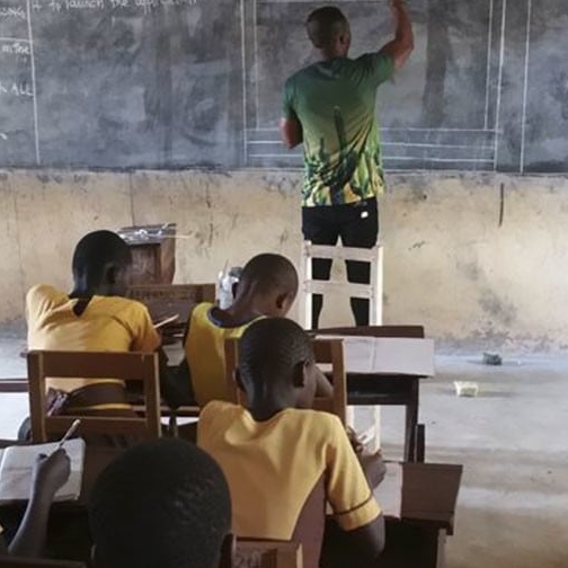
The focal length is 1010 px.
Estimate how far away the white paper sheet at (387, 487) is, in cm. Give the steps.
Edges: (390, 461), (387, 517)
Actual size ~ 11.5 cm
Size in the image = sqrt((390 - 387)**2 + (517 - 461)**2) = 56 px
Distance from the camera = focal length * actual size / size in the image = 1010 * 11.5 / 56 = 207.4 cm
